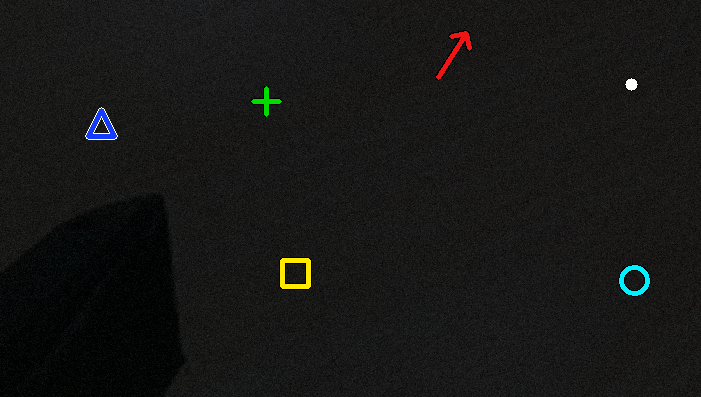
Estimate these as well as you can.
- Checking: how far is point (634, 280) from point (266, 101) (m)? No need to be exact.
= 0.10
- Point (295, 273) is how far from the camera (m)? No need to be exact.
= 0.17
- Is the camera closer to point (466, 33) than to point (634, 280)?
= No
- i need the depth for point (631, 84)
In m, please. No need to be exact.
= 0.21
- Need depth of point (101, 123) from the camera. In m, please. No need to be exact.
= 0.20
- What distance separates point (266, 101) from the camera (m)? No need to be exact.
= 0.20
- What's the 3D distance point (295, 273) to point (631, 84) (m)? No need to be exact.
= 0.11
